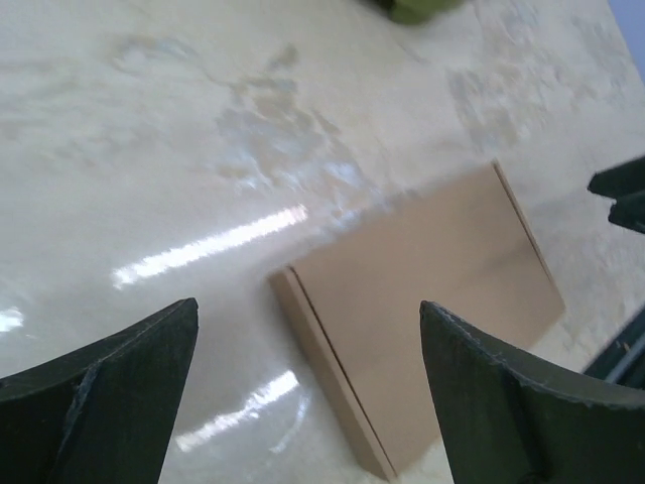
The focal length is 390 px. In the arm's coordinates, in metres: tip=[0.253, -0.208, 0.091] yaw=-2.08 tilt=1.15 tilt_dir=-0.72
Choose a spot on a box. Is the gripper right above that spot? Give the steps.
Box: pixel (458, 247)
Spot straight below the gripper: (247, 323)
Error right in the picture ≈ 0.136 m
Error up in the picture ≈ 0.054 m
Picture right, in the arm's axes = (cos(yaw), sin(yaw)) = (cos(-2.08), sin(-2.08)) = (-0.487, -0.873)
Picture up, in the arm's axes = (-sin(yaw), cos(yaw)) = (0.873, -0.487)
Move = error right × picture right + error up × picture up = 0.136 × (-0.487, -0.873) + 0.054 × (0.873, -0.487) = (-0.019, -0.145) m
Target = tip + move = (0.253, -0.208) + (-0.019, -0.145) = (0.234, -0.353) m
Length of the move = √((-0.019)² + (-0.145)²) = 0.146 m
Lined up (within 0.02 m)? 0.146 ≥ 0.02, so no
